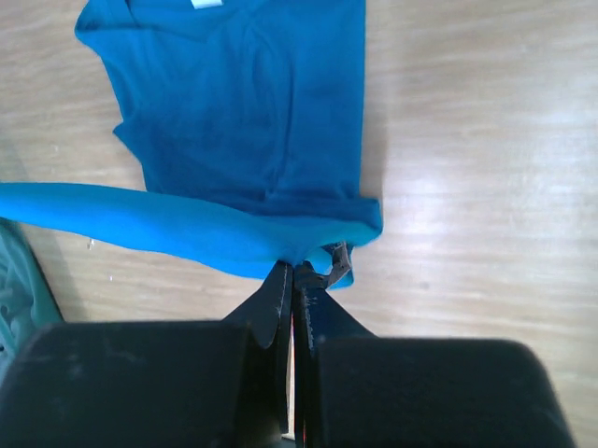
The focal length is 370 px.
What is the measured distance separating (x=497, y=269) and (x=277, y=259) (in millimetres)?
205

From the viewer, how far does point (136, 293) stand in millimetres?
441

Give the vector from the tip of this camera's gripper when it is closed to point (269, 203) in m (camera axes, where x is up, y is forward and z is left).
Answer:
(0.034, 0.155, 0.023)

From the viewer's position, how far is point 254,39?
26.0 centimetres

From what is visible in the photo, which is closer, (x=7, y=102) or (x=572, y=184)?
(x=572, y=184)

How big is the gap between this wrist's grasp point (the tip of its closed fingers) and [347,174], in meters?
0.15

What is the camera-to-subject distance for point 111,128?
349 mm

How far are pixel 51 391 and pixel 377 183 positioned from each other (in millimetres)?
267

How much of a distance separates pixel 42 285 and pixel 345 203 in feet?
1.48

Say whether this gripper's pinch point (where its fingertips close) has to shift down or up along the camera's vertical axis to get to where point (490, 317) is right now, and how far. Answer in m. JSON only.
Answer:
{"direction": "down", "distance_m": 0.059}

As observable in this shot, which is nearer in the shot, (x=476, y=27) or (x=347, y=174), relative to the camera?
(x=476, y=27)

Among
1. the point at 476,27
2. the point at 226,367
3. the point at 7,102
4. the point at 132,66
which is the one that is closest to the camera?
the point at 226,367

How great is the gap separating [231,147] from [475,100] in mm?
186

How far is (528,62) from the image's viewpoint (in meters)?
0.22

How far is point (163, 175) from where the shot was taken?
1.106 ft

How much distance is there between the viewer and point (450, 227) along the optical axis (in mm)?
276

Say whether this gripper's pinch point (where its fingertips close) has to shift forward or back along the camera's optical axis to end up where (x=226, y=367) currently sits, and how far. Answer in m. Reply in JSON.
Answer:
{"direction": "back", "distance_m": 0.116}

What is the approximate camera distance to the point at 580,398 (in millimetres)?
297

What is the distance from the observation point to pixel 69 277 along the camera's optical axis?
478 mm

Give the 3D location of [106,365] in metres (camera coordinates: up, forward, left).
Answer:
(-0.012, 0.032, 0.017)

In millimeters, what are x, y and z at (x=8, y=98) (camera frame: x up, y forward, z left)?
(132, 381, 306)

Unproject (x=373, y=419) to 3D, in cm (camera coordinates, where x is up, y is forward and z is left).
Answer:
(-1.6, 2.9, -0.6)

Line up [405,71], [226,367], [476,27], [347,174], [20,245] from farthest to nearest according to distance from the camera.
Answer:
1. [20,245]
2. [347,174]
3. [405,71]
4. [476,27]
5. [226,367]

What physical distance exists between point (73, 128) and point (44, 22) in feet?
0.31

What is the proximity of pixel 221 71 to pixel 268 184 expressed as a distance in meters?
0.09

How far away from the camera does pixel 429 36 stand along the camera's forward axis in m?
0.23

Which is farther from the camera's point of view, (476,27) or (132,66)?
(132,66)
